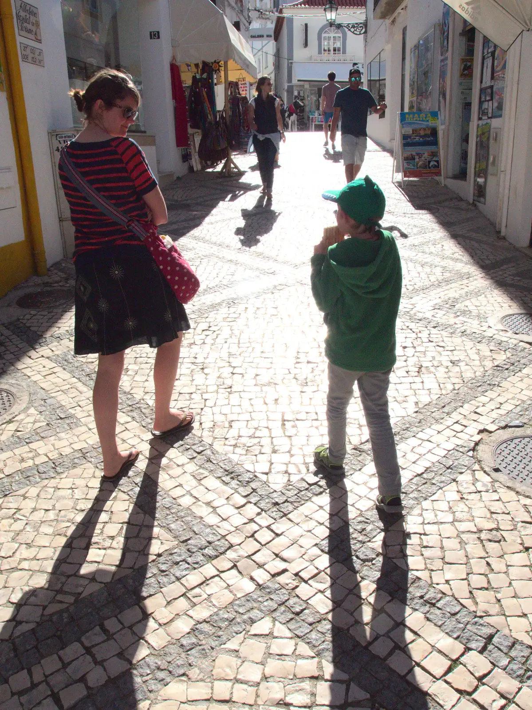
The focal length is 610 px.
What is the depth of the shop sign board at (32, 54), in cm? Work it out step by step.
Endpoints: (20, 42), (43, 66)
Real size ≈ 35.1 cm
Size in pixels = √((43 - 20)² + (66 - 42)²) = 33 px
Depth = focal length × real size / size in pixels = 610 × 35.1 / 33 = 648.8 cm
